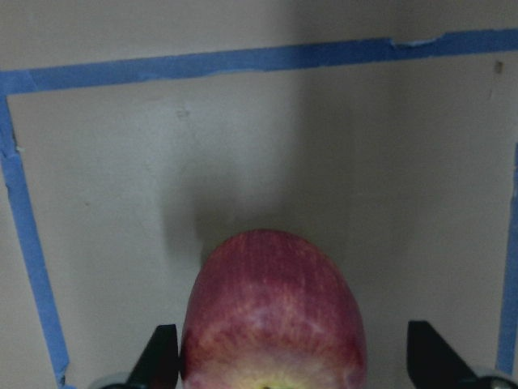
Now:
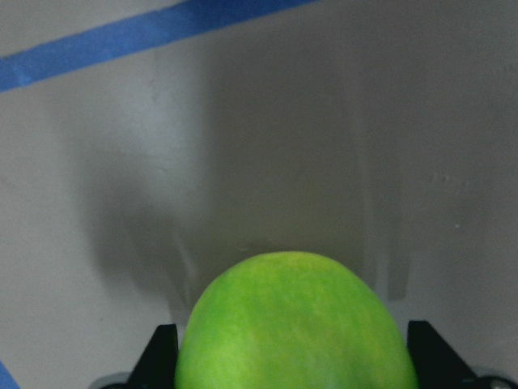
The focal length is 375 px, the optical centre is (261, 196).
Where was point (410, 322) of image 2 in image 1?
on the gripper
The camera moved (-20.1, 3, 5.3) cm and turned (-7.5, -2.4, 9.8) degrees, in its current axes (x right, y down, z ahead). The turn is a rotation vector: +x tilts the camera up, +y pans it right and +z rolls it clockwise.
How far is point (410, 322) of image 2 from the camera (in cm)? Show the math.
Same point in image 1: it moves with the camera, so can't triangulate
Depth ~ 14.4 cm
